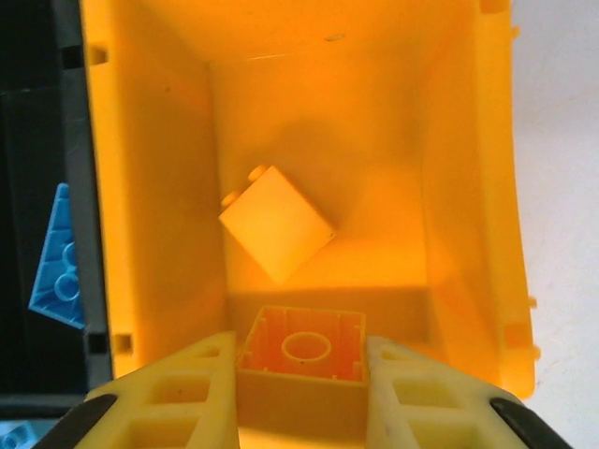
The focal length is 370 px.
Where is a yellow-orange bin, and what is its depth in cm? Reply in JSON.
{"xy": [369, 108], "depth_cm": 17.0}
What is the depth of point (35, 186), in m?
0.200
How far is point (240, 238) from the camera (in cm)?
15.1
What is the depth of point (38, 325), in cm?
20.3
